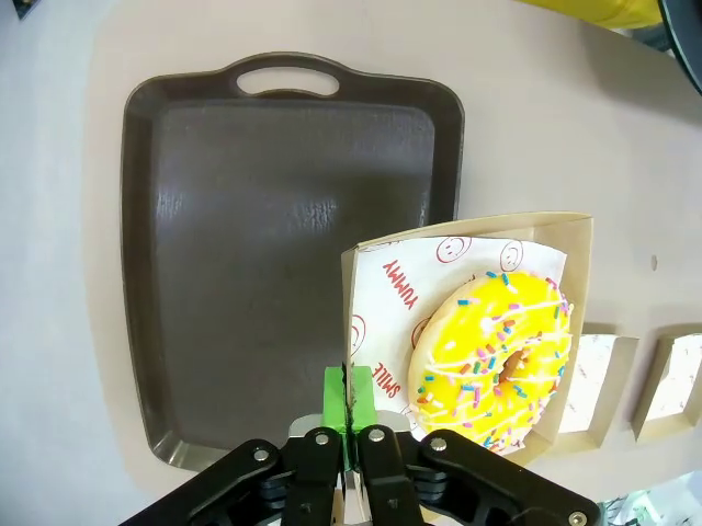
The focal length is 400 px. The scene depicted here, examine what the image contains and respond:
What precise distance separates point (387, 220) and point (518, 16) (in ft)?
0.77

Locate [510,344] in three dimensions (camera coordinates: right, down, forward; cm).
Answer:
(6.7, 3.2, 15.6)

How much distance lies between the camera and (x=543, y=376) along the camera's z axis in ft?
0.54

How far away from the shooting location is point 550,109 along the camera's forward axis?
31.5 centimetres

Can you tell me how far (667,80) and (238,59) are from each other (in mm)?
450

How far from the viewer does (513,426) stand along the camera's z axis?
169mm

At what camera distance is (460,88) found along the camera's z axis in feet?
1.02

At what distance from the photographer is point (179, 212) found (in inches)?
13.14

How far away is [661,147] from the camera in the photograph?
31.8cm

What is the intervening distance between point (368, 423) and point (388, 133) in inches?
10.41

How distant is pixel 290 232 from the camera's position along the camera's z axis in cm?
33.8

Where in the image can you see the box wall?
[473, 224]

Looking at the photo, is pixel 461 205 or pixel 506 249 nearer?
pixel 506 249

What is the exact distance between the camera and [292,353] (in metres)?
0.36

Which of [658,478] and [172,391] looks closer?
[172,391]

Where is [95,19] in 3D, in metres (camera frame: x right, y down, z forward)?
(-0.265, -0.260, 0.293)

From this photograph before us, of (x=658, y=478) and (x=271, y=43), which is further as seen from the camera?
(x=658, y=478)

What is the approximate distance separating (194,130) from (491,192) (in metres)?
0.27

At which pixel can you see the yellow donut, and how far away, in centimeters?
(493,356), 15.4 centimeters
